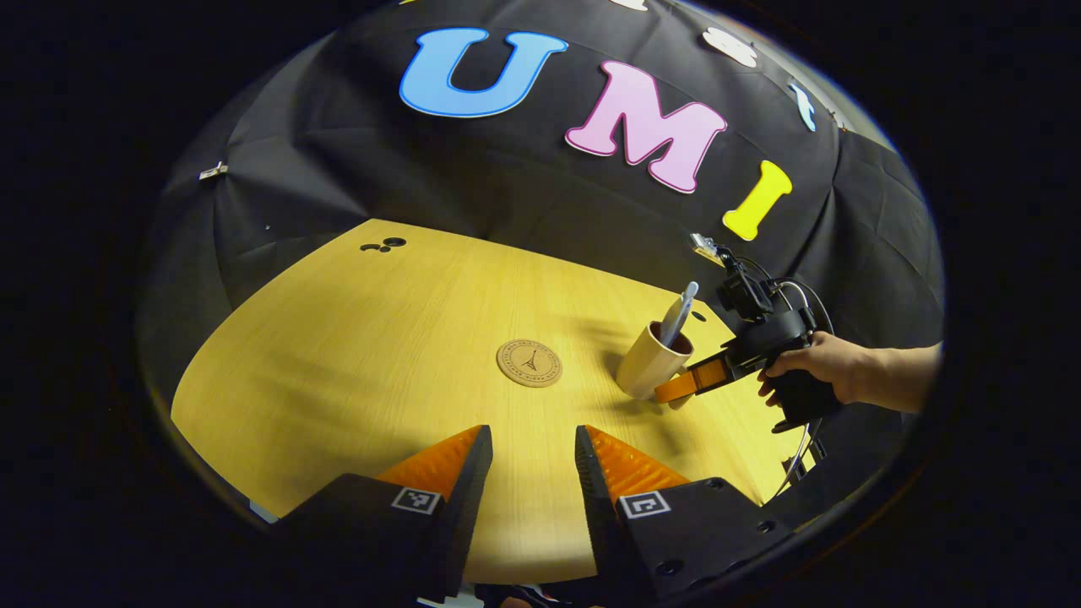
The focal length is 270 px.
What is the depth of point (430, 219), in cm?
61.9
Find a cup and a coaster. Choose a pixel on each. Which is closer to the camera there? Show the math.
Cup: pixel (651, 364), depth ~ 32.3 cm
Coaster: pixel (527, 360), depth ~ 36.1 cm
Comparison: 32.3 < 36.1
Answer: cup
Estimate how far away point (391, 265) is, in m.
0.454
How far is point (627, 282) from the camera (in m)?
0.749
